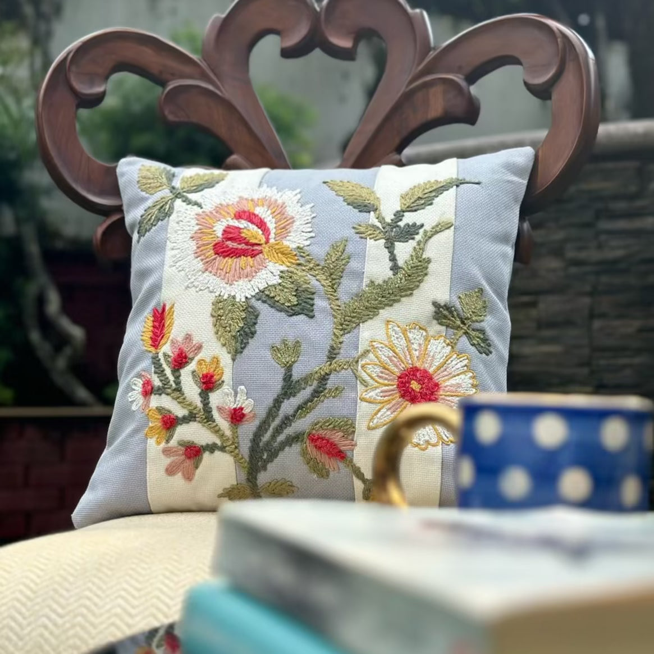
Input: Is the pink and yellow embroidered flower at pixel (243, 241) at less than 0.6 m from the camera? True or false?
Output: false
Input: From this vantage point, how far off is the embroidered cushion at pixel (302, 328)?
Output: 1.30 m
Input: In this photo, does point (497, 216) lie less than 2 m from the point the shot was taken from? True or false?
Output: true
